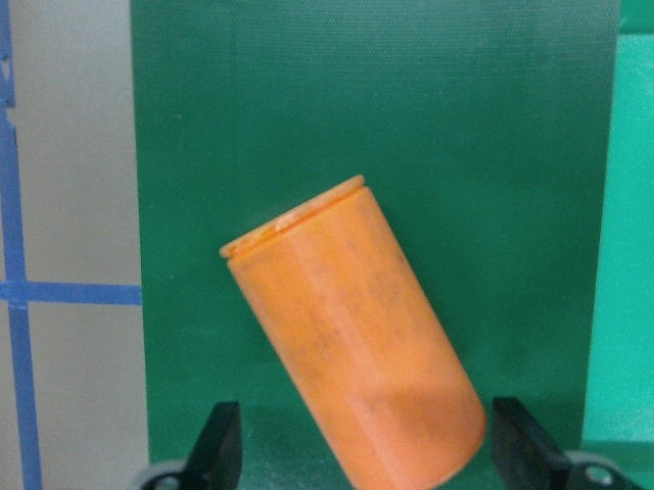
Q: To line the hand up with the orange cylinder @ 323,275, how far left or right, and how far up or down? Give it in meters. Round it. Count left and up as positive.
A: (0.01, 0.05)
